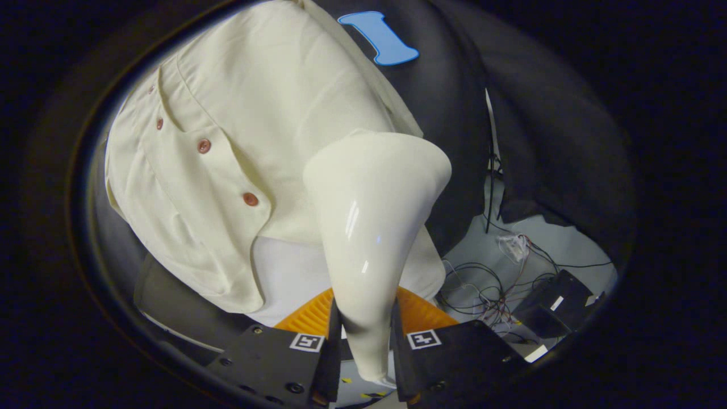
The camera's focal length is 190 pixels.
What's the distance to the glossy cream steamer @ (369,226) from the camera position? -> approx. 100 mm
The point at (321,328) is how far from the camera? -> approx. 79 mm
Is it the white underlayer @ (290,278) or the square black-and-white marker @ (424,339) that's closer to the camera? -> the square black-and-white marker
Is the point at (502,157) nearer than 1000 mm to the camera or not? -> yes
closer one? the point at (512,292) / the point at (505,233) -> the point at (512,292)
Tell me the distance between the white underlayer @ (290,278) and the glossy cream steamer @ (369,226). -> approx. 144 mm
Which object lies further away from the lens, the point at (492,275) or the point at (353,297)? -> the point at (492,275)
